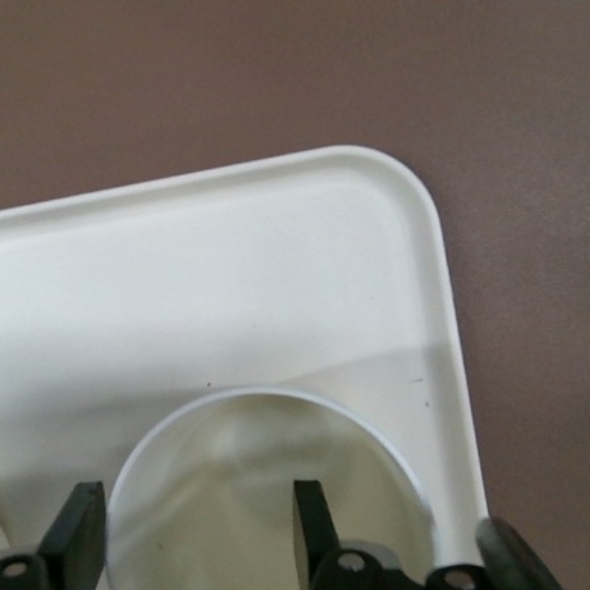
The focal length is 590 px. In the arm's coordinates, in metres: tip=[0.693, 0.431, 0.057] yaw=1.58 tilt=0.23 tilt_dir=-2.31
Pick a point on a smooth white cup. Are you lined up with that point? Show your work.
Smooth white cup: at (198, 519)
Where the gripper would land: (222, 471)
Error right in the image ≈ -0.005 m
Error up in the image ≈ -0.011 m
Image right, in the arm's axes = (cos(yaw), sin(yaw)) = (cos(1.58), sin(1.58)) = (-0.009, 1.000)
Image up, in the arm's axes = (-sin(yaw), cos(yaw)) = (-1.000, -0.009)
Move = error right · image right + error up · image up = -0.005 · (-0.009, 1.000) + (-0.011) · (-1.000, -0.009) = (0.011, -0.005) m
Target = tip + move = (0.693, 0.431) + (0.011, -0.005) = (0.704, 0.426) m
Distance to move = √(0.011² + (-0.005)²) = 0.012 m
Lined up (within 0.02 m)? 0.012 < 0.02, so yes
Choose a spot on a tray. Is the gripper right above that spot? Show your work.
Tray: at (9, 345)
Where the gripper would land: (222, 471)
Error right in the image ≈ -0.088 m
Error up in the image ≈ 0.043 m
Image right, in the arm's axes = (cos(yaw), sin(yaw)) = (cos(1.58), sin(1.58)) = (-0.009, 1.000)
Image up, in the arm's axes = (-sin(yaw), cos(yaw)) = (-1.000, -0.009)
Move = error right · image right + error up · image up = -0.088 · (-0.009, 1.000) + 0.043 · (-1.000, -0.009) = (-0.042, -0.088) m
Target = tip + move = (0.693, 0.431) + (-0.042, -0.088) = (0.651, 0.343) m
Distance to move = √((-0.042)² + (-0.088)²) = 0.098 m
Lined up (within 0.02 m)? 0.098 ≥ 0.02, so no
